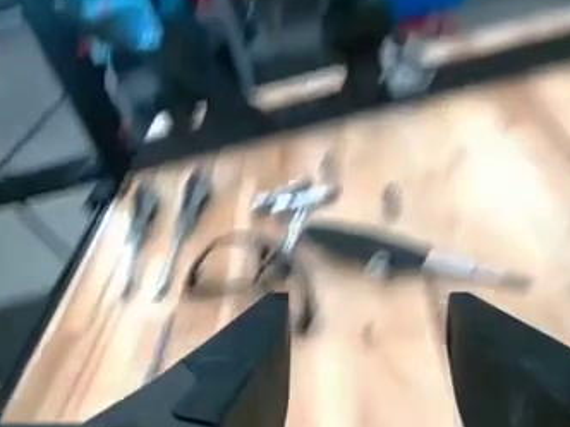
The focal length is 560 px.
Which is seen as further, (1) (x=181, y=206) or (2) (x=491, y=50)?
(2) (x=491, y=50)

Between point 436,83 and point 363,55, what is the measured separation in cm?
10.6

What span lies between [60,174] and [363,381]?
60.9 cm

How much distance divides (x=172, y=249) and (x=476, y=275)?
31.1cm

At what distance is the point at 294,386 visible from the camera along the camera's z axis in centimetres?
40.1

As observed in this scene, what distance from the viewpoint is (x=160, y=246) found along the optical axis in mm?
612

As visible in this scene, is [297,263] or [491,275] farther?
[297,263]

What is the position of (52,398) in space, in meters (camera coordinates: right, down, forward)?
(-0.192, 0.154, 0.467)

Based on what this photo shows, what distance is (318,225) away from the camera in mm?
516

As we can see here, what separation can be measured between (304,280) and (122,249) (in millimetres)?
243

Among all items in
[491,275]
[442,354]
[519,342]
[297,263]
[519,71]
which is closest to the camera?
[519,342]

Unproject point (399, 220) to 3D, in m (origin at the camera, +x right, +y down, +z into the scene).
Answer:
(0.110, 0.007, 0.524)

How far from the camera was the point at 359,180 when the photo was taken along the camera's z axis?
0.60 m

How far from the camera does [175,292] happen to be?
0.54 meters

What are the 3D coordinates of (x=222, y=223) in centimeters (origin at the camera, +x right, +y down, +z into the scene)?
(-6.7, 1.1, 61.2)

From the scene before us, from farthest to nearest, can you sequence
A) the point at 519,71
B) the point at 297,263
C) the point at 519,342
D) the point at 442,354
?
the point at 519,71 → the point at 297,263 → the point at 442,354 → the point at 519,342

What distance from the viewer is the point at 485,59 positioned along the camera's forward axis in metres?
0.74

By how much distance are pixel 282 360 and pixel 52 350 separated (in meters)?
0.49

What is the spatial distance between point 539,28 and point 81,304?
703 millimetres

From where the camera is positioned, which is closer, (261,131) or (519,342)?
(519,342)

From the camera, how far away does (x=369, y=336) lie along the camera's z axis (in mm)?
417

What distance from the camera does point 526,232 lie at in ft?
1.50

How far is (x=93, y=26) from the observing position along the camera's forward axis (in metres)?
0.70
